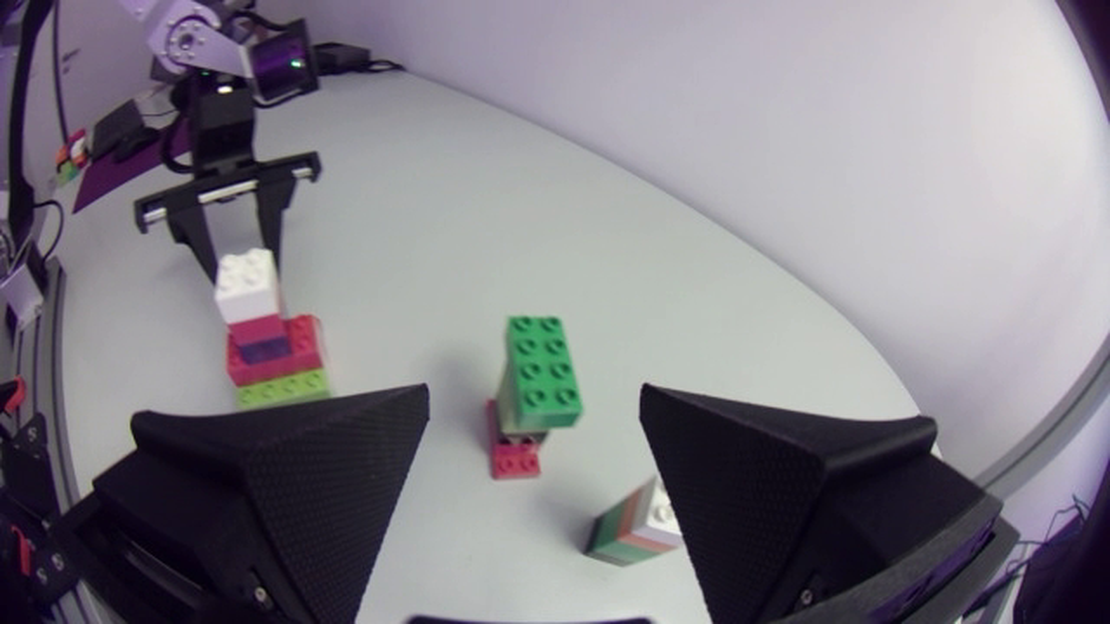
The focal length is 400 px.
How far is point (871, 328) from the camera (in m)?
0.505
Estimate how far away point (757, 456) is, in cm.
6.0
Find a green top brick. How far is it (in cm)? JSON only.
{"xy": [548, 404], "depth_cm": 18.6}
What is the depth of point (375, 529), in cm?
7.6
